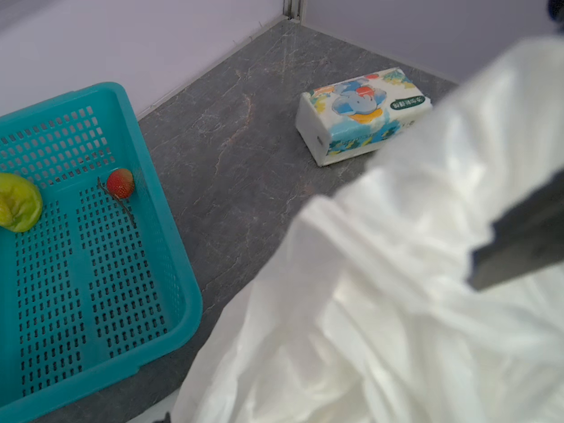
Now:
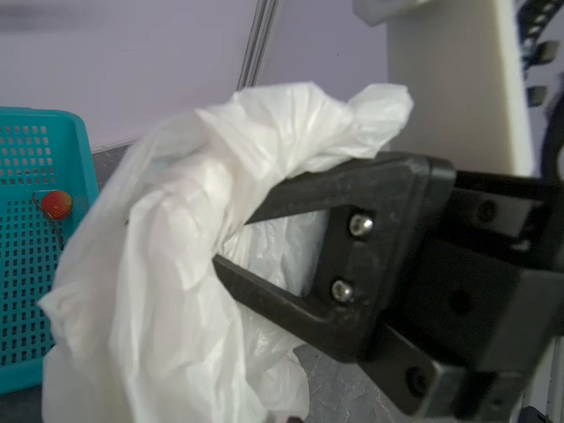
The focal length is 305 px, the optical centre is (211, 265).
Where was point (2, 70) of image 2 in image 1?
[38, 60]
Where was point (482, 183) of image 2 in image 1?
out of view
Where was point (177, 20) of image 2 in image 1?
out of view
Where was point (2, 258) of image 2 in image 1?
[87, 248]
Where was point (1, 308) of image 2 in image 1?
[96, 296]
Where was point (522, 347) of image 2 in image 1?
out of view
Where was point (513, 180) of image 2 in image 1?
out of view
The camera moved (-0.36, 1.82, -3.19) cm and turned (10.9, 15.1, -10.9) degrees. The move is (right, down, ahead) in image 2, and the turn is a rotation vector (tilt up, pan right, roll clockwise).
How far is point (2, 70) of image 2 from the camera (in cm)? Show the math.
Match in image 1: (38, 60)
Lens distortion: small, but non-square pixels can throw off triangulation
Depth by eye ≈ 41.9 cm
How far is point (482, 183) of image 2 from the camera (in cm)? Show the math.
Match in image 1: out of view, so can't triangulate
Depth by eye ≈ 9.2 cm
